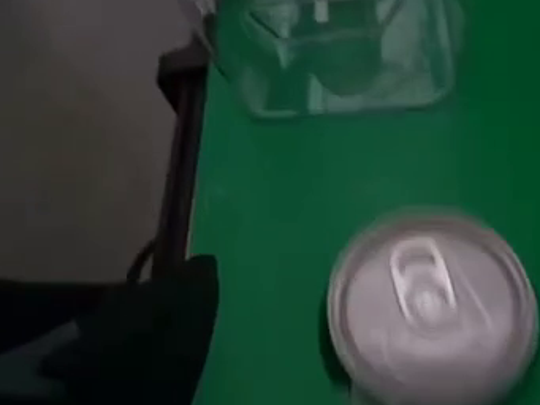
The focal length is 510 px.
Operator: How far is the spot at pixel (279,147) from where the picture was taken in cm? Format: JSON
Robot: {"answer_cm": 32.4}
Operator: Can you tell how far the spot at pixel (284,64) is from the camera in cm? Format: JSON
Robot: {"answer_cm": 36.1}
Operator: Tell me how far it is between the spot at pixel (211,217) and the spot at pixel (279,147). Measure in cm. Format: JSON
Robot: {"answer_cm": 6.0}
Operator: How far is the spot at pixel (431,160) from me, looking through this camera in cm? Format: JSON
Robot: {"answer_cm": 29.0}
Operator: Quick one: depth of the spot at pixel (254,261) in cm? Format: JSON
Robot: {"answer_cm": 28.9}
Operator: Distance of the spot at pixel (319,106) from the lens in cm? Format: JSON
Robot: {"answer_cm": 33.2}
